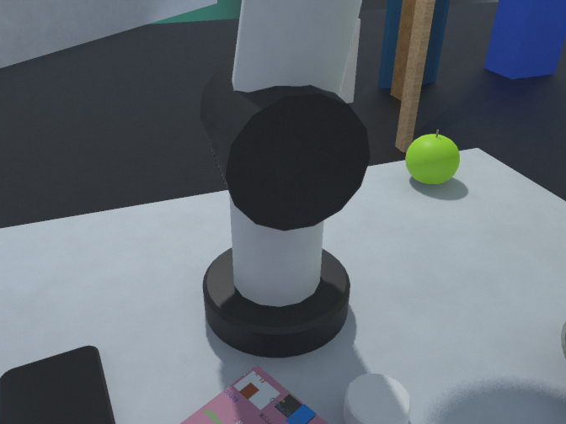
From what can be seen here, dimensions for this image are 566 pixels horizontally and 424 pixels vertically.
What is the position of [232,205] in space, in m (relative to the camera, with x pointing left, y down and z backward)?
(0.040, -0.005, -0.392)

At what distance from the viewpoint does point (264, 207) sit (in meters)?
0.341

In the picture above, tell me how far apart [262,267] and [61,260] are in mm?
249

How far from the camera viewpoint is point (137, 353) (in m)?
0.417

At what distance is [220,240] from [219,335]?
0.497 feet

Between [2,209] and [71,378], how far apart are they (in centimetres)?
168.0

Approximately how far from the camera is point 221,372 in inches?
15.83

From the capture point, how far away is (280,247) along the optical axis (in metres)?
0.384

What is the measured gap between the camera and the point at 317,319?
1.332 feet

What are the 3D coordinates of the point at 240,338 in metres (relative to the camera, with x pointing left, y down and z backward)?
(0.035, 0.104, -0.408)

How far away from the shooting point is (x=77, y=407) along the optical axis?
0.363 m

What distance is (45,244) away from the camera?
546mm

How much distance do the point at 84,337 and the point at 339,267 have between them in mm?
233

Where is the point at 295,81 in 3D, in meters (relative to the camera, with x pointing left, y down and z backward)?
(-0.008, -0.083, -0.318)

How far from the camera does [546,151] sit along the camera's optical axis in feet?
7.569

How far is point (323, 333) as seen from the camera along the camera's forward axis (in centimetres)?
41.3
